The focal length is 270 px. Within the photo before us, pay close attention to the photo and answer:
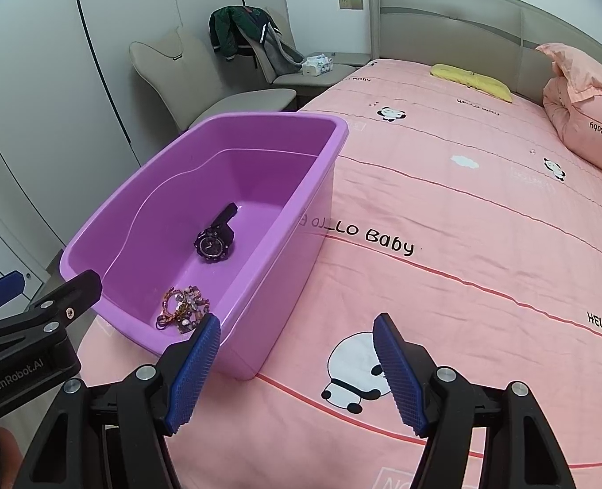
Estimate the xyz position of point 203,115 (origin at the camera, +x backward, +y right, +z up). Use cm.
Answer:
(-101.8, -41.3, 55.8)

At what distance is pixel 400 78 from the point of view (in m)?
1.041

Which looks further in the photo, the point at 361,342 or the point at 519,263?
the point at 519,263

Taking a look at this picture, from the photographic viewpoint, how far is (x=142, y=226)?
0.334m

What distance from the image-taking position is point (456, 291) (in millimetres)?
351

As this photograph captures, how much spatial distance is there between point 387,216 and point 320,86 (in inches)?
38.51

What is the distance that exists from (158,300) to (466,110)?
1134 millimetres

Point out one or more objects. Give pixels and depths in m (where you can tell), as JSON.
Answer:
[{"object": "black wristwatch", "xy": [214, 244], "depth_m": 0.412}, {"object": "pink panda-print bedsheet", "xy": [472, 263], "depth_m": 0.380}, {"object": "folded pink quilt", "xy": [596, 130]}, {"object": "purple plastic tub", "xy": [277, 228], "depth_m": 0.211}, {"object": "yellow pillow", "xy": [470, 75], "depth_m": 1.046}]

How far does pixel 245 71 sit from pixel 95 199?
1159 millimetres

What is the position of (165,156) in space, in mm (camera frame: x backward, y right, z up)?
(-346, -197, 130)

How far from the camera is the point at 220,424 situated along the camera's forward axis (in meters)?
0.265

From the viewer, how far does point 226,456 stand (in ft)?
0.778

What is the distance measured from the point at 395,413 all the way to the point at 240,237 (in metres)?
0.362

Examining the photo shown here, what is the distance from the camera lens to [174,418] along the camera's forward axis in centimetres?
6.0

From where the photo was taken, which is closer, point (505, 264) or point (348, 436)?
point (348, 436)

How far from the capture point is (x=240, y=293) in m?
0.174

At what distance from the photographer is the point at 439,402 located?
0.210 feet

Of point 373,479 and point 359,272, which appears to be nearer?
point 373,479
